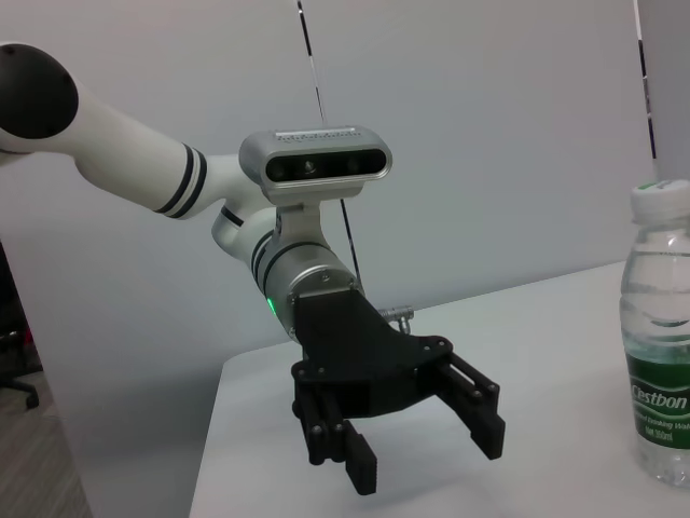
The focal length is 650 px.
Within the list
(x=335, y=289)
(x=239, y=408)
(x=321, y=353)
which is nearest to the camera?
(x=321, y=353)

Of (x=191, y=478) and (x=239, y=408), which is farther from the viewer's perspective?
(x=191, y=478)

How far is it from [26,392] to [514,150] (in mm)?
3113

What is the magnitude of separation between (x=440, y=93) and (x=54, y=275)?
522 millimetres

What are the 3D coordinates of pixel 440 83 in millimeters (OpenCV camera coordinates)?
(110, -221, 817)

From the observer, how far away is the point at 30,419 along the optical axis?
3.15 m

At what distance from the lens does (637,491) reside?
399 mm

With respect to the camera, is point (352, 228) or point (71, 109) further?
point (352, 228)

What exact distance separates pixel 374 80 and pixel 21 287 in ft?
1.63

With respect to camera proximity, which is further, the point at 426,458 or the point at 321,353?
the point at 426,458

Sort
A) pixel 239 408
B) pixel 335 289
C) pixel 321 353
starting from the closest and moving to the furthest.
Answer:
pixel 321 353 → pixel 335 289 → pixel 239 408

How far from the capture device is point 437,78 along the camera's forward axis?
0.81m

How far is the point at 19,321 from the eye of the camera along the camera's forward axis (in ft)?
10.78

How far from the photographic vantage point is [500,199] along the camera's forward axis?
33.63 inches

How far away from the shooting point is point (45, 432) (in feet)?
9.66

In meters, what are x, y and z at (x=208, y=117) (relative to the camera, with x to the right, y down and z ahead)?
(-0.174, -0.174, 0.794)

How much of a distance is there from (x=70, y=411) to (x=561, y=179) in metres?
0.69

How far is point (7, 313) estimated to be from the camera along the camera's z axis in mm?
3248

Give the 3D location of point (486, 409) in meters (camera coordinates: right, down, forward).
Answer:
(0.077, 0.086, 0.378)

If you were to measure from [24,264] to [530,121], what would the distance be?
2.121 ft

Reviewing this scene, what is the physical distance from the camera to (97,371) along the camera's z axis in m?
0.82

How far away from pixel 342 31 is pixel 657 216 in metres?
0.54

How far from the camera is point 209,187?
0.53 metres
